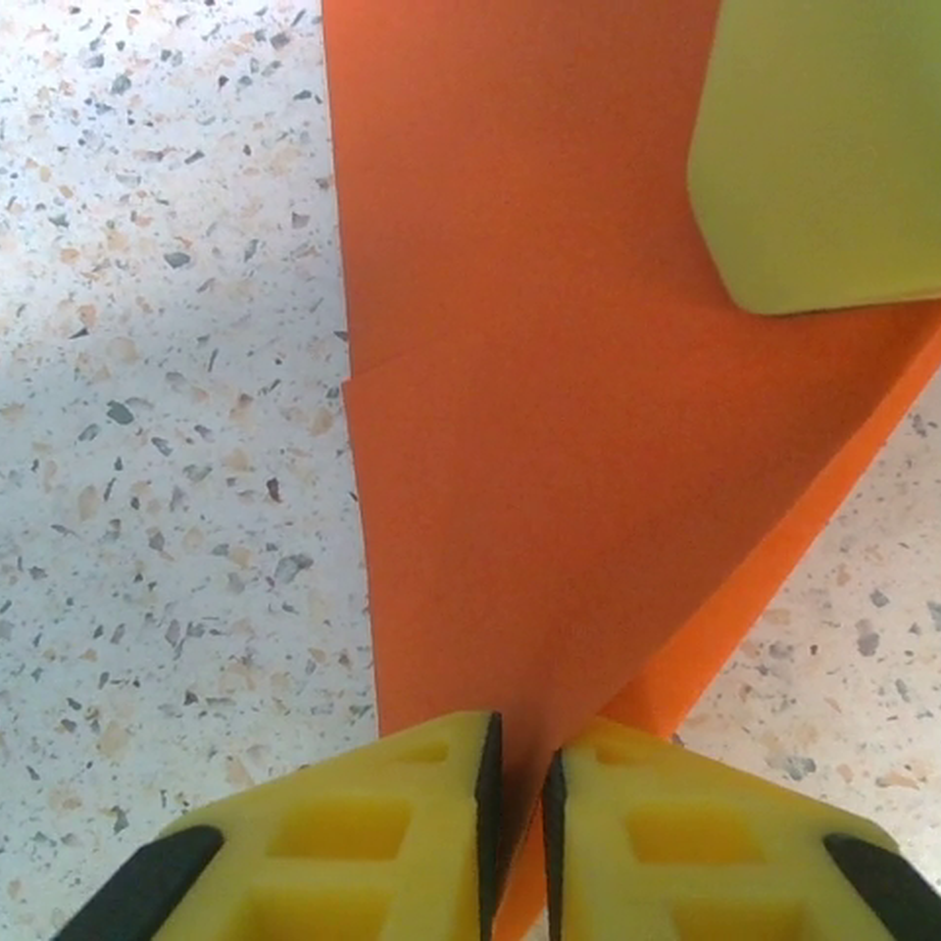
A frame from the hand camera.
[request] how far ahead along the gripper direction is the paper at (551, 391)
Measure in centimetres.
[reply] 3.1 cm.
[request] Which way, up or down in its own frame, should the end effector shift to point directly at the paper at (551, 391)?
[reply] Up.
